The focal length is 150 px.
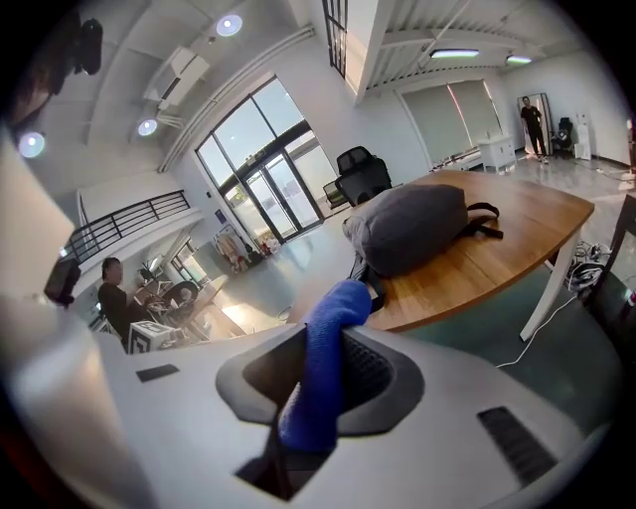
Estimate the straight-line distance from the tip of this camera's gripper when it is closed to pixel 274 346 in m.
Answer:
0.041

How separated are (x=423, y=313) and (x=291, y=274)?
8.582ft

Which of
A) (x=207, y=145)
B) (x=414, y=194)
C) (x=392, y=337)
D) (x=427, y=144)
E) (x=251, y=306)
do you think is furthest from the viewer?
(x=207, y=145)

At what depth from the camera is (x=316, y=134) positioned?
3.193 metres

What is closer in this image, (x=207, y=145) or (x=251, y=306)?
(x=251, y=306)

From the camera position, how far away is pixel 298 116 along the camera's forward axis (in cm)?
322.0

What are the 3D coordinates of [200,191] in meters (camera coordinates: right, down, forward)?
(-4.054, -2.024, 4.165)

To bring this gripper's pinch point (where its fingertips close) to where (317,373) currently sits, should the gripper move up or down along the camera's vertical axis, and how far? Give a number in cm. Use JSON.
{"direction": "down", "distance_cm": 2.8}

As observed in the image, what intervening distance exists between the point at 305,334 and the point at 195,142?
6.352 meters

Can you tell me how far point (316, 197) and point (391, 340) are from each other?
14.837 feet

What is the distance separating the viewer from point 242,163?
3.946m

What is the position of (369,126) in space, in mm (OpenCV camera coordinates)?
(1181, -2913, 2853)

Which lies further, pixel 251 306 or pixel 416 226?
pixel 251 306

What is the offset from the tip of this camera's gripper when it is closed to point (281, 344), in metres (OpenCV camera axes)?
(-0.013, -0.002, -0.033)

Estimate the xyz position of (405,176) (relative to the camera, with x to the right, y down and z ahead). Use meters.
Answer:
(2.186, -1.863, 3.254)

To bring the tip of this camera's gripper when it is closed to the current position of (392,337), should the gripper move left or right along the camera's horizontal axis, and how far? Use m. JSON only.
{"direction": "right", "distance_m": 0.049}

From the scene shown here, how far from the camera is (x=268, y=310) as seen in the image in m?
2.038

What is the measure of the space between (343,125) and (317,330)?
419.2cm

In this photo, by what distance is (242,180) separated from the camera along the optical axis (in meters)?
4.196

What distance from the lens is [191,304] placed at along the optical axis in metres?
1.196

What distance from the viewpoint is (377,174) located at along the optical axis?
1.304 m

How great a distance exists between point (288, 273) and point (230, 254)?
323.2 centimetres

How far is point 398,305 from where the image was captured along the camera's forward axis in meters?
0.271

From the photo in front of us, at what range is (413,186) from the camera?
347mm

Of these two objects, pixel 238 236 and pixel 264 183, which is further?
pixel 238 236

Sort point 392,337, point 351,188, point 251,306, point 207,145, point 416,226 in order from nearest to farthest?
1. point 392,337
2. point 416,226
3. point 351,188
4. point 251,306
5. point 207,145

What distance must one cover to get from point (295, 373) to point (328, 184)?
4.266m
